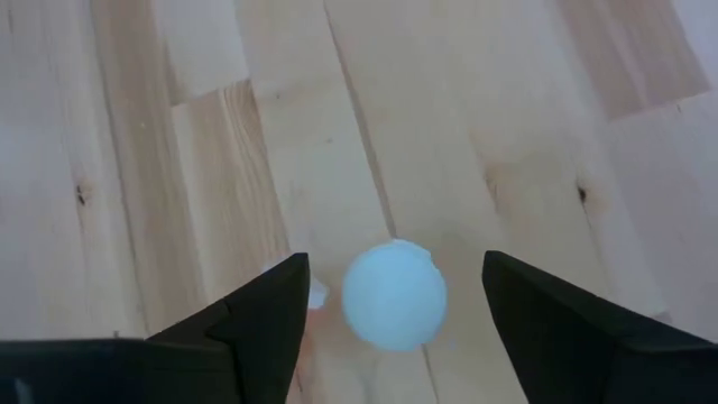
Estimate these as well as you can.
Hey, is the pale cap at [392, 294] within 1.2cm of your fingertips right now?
No
